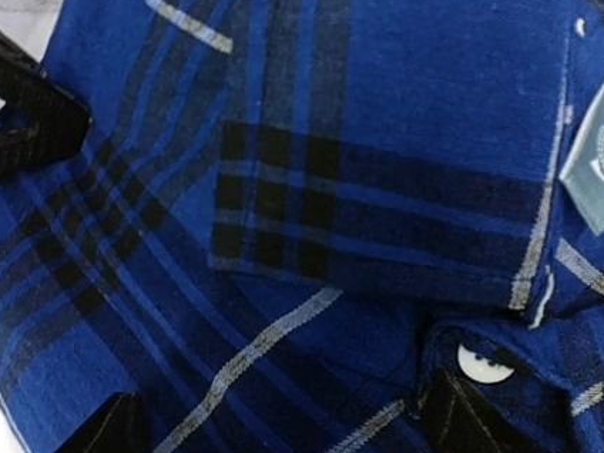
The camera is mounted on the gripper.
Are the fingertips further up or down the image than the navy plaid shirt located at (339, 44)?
down

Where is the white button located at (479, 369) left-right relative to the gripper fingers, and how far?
3.5 centimetres to the right

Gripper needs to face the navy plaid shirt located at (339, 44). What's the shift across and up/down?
0.8 centimetres to the right, 7.3 centimetres up

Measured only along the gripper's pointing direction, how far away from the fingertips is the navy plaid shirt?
~1.4 centimetres

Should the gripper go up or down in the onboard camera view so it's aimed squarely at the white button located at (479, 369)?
up

